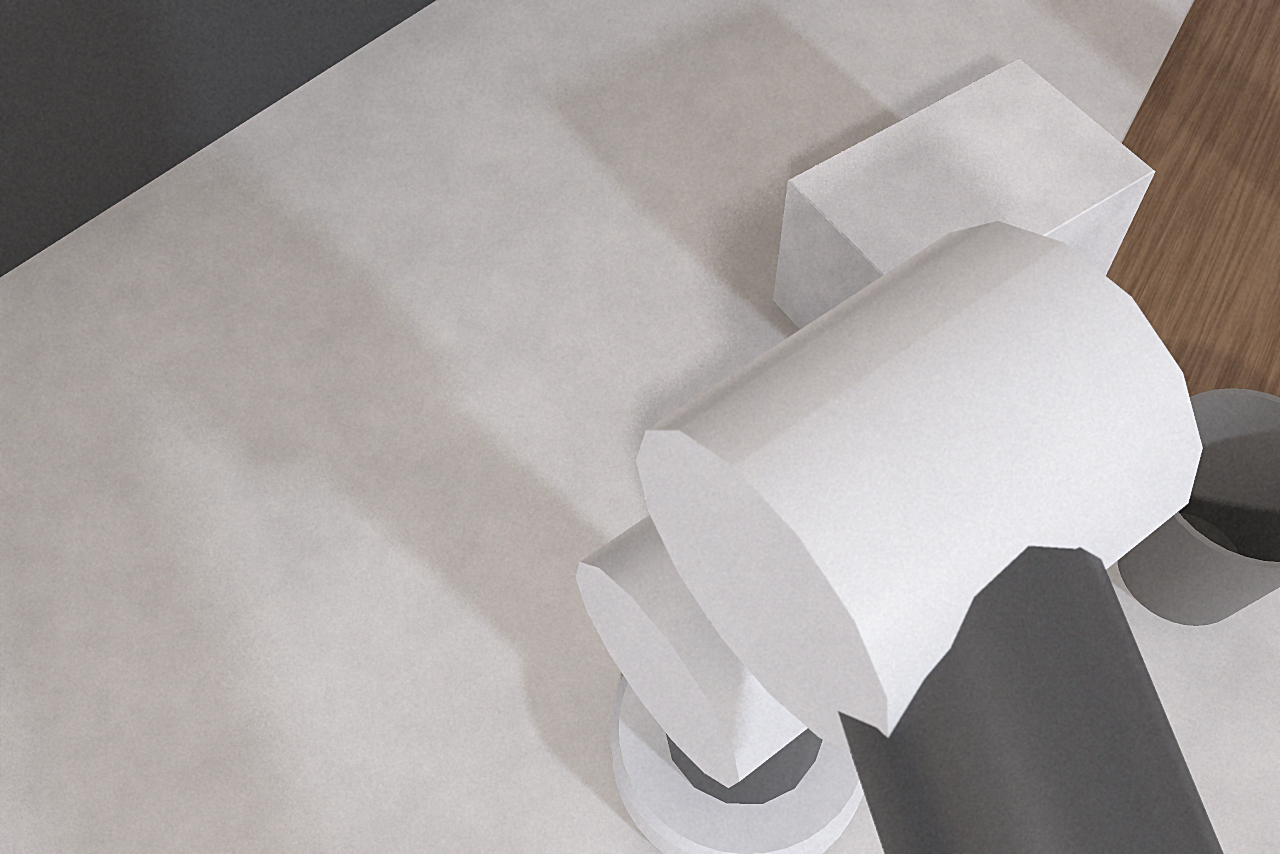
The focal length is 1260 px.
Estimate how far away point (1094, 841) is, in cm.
24.2
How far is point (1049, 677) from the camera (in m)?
0.25
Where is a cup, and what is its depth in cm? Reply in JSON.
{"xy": [1222, 513], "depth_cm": 62.1}
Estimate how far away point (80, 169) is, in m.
0.72
